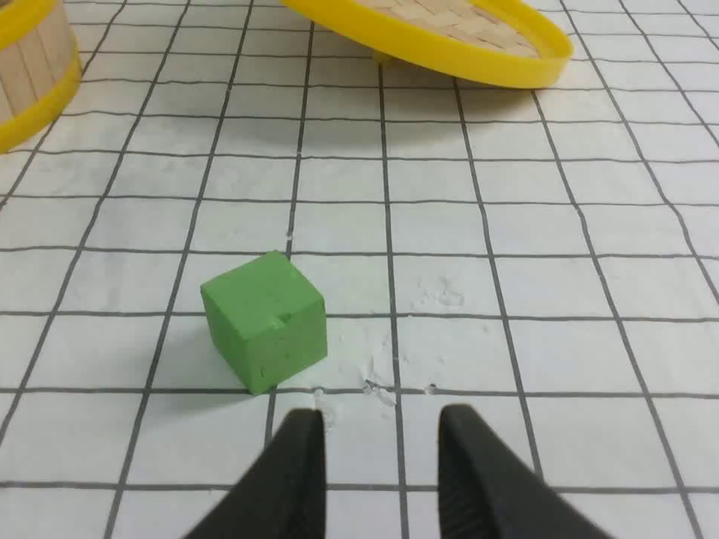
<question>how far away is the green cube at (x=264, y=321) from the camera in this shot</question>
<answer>24.0 centimetres.</answer>
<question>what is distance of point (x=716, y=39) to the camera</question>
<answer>49.8 centimetres.</answer>
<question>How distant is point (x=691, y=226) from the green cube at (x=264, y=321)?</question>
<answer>22.5 centimetres.</answer>
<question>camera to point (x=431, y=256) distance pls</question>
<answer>32.1 centimetres.</answer>
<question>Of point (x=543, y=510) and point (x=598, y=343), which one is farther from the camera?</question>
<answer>Point (x=598, y=343).</answer>
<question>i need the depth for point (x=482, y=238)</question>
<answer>33.1 centimetres.</answer>
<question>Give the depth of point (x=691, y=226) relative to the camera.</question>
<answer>34.0 centimetres.</answer>
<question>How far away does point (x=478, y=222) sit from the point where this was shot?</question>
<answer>34.0 centimetres.</answer>
